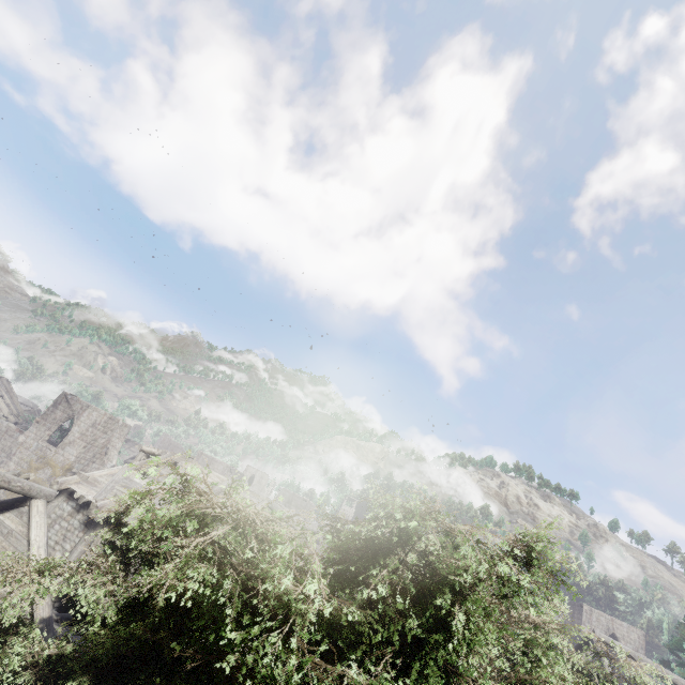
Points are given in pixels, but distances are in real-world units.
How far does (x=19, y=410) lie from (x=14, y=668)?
155 feet

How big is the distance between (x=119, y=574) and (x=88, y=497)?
28.8 feet

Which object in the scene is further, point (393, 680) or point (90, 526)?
point (90, 526)

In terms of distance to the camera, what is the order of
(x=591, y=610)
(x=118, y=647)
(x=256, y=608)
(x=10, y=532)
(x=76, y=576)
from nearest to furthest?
(x=256, y=608), (x=118, y=647), (x=76, y=576), (x=10, y=532), (x=591, y=610)

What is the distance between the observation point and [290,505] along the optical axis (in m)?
47.7

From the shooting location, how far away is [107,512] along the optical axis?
33.2ft

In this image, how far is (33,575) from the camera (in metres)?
6.83

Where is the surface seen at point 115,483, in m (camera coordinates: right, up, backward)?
(-10.82, -6.70, -16.30)

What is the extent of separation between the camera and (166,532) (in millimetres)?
3488

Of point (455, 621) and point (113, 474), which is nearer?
point (455, 621)

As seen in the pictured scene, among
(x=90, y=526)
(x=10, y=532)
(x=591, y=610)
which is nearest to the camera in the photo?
(x=10, y=532)

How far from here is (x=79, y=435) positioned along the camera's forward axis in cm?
2994

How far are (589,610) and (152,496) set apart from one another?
5128 cm

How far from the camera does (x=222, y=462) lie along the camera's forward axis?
5172 cm

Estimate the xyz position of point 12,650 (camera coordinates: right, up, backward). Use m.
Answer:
(-6.40, -5.97, -6.64)

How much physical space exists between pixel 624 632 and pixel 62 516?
53926 millimetres

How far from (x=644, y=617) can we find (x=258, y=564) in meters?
94.8

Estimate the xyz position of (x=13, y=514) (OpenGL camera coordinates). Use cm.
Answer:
(-1149, -600, -1196)

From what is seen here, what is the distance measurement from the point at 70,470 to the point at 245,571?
3433cm

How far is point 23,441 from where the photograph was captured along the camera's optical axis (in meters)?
29.9

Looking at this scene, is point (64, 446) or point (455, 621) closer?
point (455, 621)

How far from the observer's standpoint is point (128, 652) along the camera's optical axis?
599 centimetres

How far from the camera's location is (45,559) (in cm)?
744
